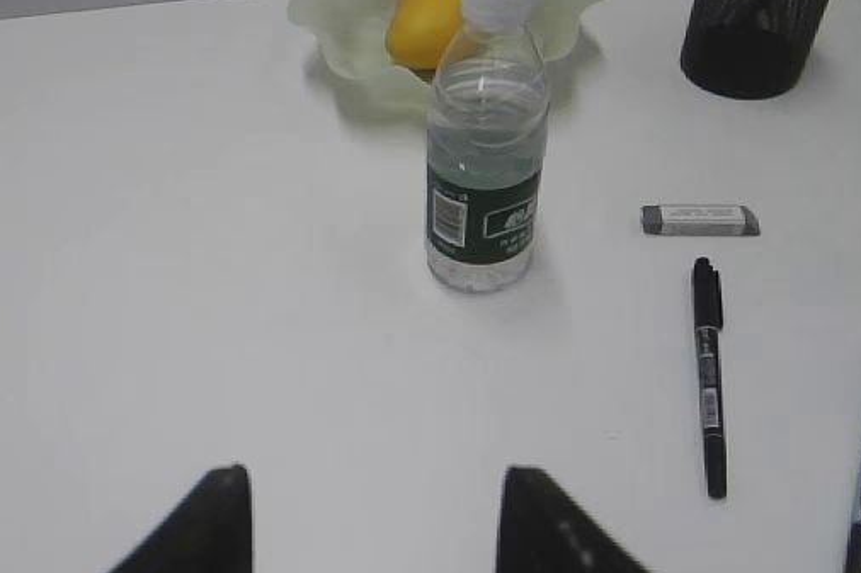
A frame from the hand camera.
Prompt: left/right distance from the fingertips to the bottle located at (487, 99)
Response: 5.4 centimeters right, roughly.

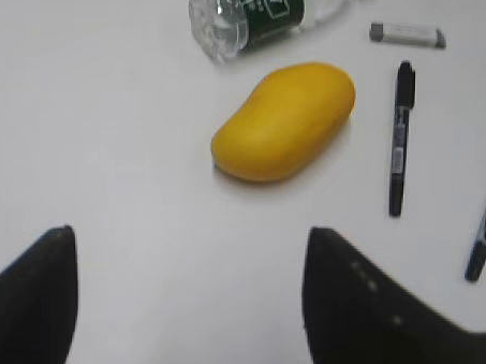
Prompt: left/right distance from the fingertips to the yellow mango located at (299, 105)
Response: 7.9 centimeters right, roughly.

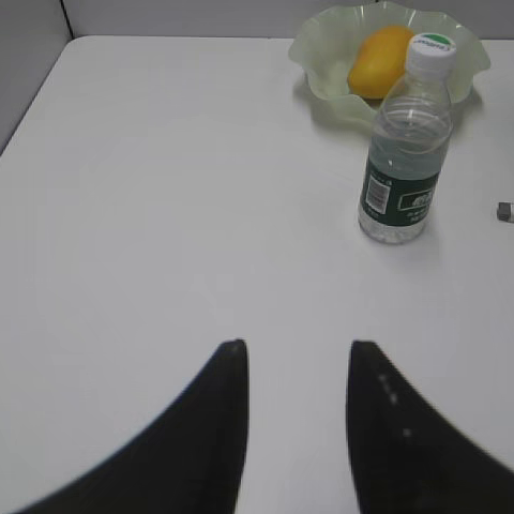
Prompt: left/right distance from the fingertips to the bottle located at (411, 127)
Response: 8.5 centimeters right, roughly.

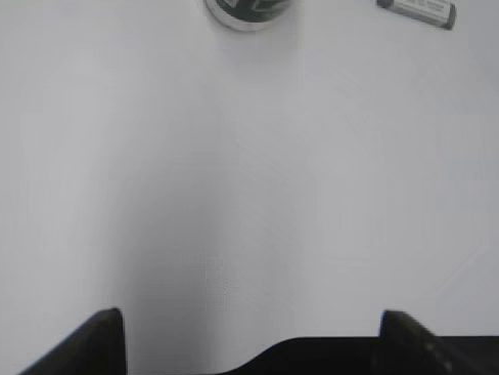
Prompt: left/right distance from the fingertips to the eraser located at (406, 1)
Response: 11.2 centimeters right, roughly.

